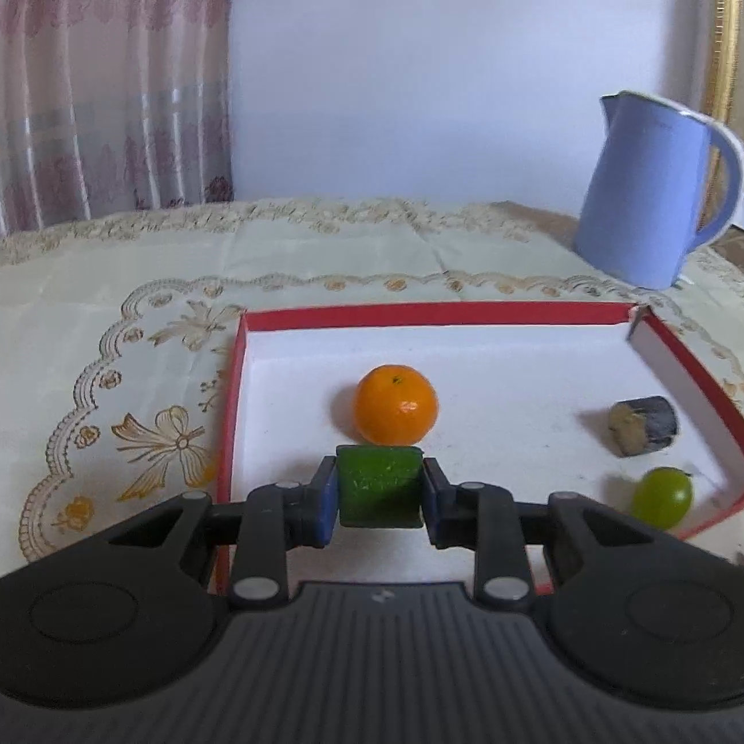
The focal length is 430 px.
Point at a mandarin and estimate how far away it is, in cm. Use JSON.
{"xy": [396, 405], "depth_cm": 20.4}
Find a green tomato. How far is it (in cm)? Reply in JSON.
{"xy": [661, 496], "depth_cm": 17.3}
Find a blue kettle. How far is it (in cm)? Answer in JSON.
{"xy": [659, 189], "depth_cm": 38.4}
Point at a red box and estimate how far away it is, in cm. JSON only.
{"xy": [699, 366], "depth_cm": 25.7}
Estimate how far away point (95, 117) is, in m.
0.63
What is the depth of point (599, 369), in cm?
29.3
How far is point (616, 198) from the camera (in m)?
0.42
